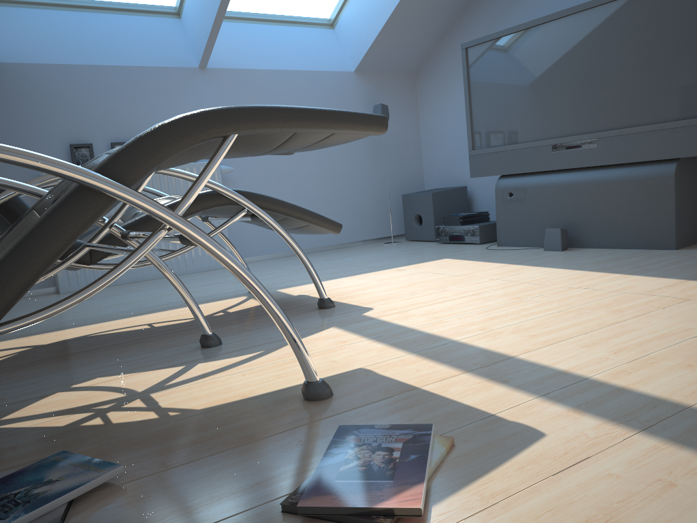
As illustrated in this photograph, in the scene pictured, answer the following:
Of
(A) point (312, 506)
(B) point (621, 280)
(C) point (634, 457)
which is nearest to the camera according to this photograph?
(A) point (312, 506)

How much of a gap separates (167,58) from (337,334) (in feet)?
10.4

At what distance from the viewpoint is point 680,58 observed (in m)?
3.18

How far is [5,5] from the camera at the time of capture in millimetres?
4037

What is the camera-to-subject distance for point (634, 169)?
3.44m

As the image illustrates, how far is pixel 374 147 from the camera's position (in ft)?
17.7

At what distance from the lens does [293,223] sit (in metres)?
2.71

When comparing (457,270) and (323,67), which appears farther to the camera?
(323,67)

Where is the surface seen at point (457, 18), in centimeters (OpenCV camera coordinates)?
(91, -203, 503)

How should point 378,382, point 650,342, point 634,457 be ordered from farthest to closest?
point 650,342 > point 378,382 > point 634,457

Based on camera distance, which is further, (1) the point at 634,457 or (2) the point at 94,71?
(2) the point at 94,71

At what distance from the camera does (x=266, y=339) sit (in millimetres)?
2135

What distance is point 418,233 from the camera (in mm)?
5148

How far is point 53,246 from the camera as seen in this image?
1180 millimetres

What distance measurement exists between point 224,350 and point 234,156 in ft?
2.24

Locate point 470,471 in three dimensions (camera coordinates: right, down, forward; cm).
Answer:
(21, 36, 103)

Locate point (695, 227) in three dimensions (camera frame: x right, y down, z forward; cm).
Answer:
(197, -20, 343)

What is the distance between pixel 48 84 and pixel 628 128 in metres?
3.63

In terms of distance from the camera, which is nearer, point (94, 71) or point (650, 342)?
point (650, 342)

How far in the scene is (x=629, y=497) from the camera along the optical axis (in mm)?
903

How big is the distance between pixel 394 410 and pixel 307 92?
4.06m

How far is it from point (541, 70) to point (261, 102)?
2.14 metres

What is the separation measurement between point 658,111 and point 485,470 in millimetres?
2952
